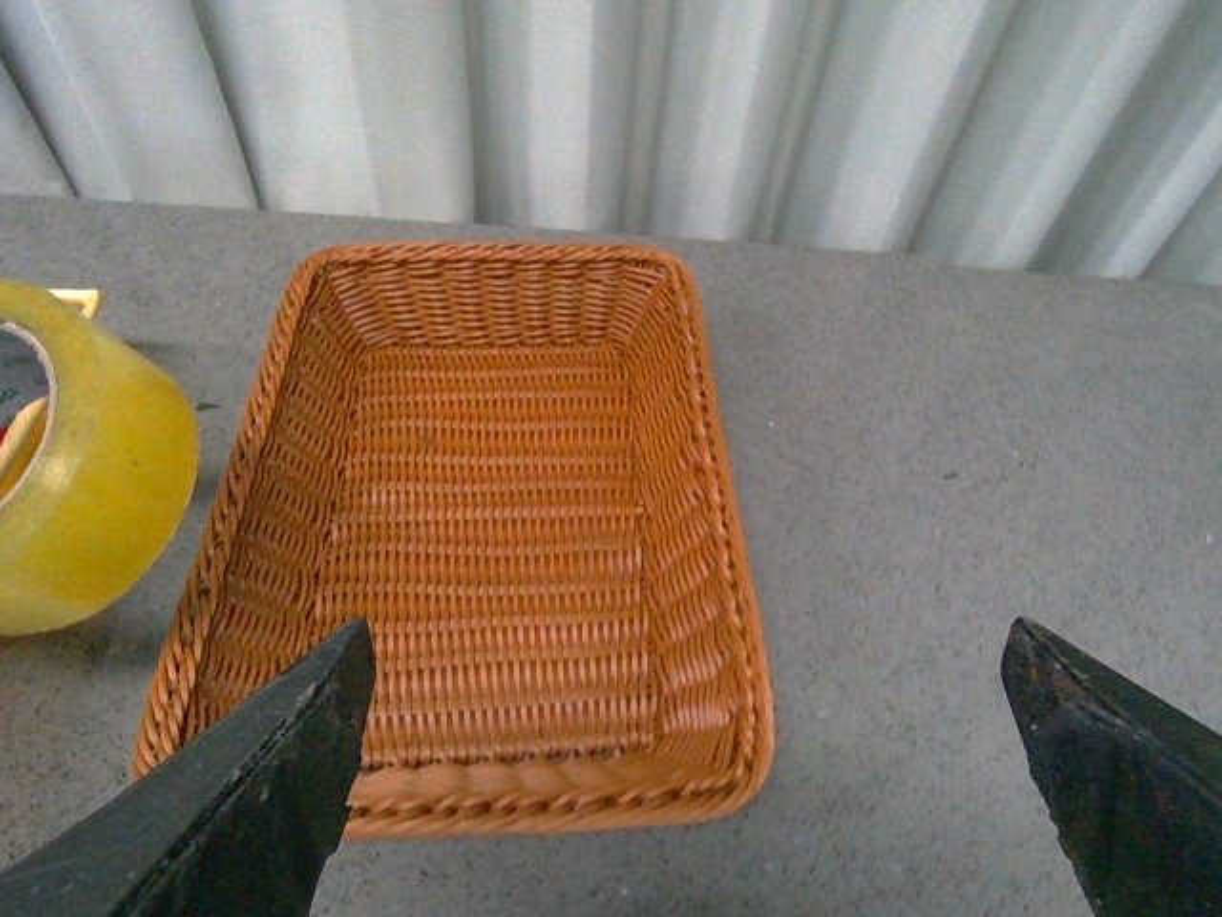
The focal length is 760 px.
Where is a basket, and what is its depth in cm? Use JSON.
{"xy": [478, 463], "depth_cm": 43.7}
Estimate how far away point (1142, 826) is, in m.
0.08
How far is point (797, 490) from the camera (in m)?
0.45
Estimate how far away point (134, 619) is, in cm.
37.5
